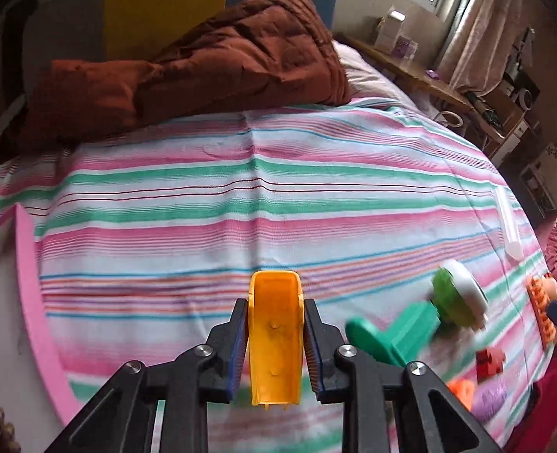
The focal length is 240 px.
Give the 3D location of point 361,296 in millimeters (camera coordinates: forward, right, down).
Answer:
(167, 63, 52)

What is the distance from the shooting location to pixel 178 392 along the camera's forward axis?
0.052 m

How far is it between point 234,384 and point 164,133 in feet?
0.799

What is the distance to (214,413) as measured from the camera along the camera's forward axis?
10.4cm

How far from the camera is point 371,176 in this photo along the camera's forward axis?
0.245 metres

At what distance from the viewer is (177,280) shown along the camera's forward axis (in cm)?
14.5

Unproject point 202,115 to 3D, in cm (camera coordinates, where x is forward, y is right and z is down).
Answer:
(24.5, -8.7, -13.0)

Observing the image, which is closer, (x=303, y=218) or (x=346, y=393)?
(x=346, y=393)

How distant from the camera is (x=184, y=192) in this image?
0.185m

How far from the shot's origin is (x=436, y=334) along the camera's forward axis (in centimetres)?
15.8

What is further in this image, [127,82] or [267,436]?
[127,82]

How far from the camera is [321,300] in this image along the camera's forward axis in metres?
0.159

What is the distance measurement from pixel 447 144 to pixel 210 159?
44.0 cm

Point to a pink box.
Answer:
(35, 289)

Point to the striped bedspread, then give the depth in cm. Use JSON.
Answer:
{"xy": [241, 212], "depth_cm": 18.4}

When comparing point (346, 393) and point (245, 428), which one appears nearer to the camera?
point (346, 393)

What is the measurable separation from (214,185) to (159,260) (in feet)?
0.256

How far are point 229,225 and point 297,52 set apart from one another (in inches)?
10.98

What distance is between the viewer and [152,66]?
0.211 m
